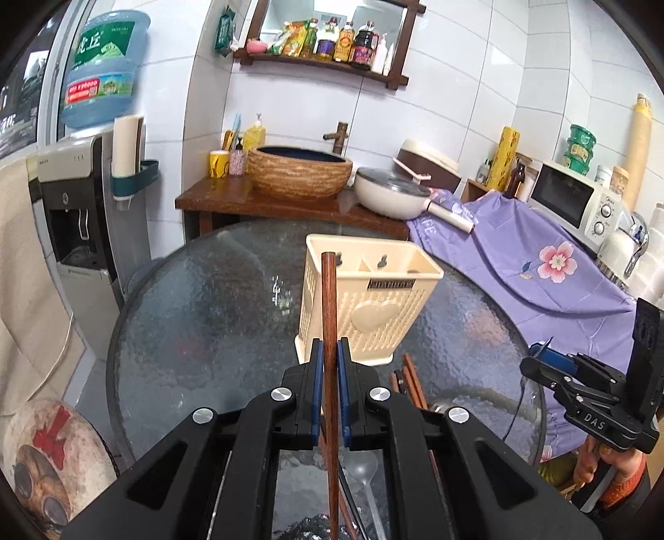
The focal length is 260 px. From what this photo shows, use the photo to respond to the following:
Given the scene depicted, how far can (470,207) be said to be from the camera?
102.2cm

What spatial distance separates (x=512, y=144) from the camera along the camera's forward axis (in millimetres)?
891

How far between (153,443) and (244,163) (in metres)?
1.018

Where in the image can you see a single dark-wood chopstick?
[330, 332]

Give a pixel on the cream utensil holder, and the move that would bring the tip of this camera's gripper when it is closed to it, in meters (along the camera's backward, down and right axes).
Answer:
(365, 308), offset (-0.125, -0.006, 0.035)

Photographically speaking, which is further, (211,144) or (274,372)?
(211,144)

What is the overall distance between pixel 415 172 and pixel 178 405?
41.91 inches

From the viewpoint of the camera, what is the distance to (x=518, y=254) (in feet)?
2.548

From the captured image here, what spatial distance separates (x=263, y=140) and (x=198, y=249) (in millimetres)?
749

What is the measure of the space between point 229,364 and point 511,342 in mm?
535

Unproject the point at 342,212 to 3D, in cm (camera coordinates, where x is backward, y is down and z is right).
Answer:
(-80.1, -21.4, 3.5)

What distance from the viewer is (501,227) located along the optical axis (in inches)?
34.57

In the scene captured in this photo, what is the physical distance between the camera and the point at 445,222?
0.818 m

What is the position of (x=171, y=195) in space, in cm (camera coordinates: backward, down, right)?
(-73.0, -29.6, -56.3)

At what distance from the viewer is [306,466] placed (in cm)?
20.8

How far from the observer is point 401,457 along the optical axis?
46 mm

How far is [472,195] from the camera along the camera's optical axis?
1184mm

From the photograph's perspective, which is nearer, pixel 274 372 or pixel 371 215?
pixel 274 372
